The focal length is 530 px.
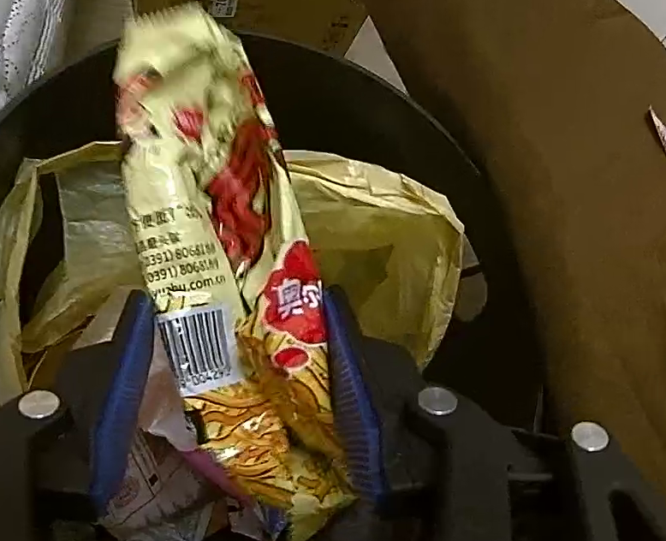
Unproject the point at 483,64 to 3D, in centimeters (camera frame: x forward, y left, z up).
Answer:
(21.5, -7.0, 8.8)

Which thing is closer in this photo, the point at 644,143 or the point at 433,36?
the point at 433,36

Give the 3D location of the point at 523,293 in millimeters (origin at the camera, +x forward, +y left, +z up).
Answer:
(191, -73, -11)

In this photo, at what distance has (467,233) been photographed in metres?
0.213

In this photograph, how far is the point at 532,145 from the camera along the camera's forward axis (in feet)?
0.672

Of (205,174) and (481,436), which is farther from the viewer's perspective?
(205,174)

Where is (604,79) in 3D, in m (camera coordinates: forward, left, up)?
(0.299, -0.186, 0.115)

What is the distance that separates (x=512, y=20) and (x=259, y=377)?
0.804 ft

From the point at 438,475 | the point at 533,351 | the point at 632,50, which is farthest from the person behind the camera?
the point at 632,50

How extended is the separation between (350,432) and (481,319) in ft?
0.461

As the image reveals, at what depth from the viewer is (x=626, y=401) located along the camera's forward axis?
0.176 meters

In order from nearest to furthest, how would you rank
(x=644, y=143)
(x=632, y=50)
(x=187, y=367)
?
(x=187, y=367) → (x=644, y=143) → (x=632, y=50)

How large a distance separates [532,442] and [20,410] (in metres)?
0.082

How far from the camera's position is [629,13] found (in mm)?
441

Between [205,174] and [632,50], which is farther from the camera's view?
[632,50]

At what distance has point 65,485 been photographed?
0.063 metres

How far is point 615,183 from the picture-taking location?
23.6 cm

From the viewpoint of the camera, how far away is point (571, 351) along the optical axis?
172 millimetres

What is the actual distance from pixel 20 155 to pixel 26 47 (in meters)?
0.081

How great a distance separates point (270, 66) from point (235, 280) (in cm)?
12.2

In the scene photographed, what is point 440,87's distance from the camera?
0.219 metres

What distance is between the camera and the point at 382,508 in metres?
0.072

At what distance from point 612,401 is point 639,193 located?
13.3 cm
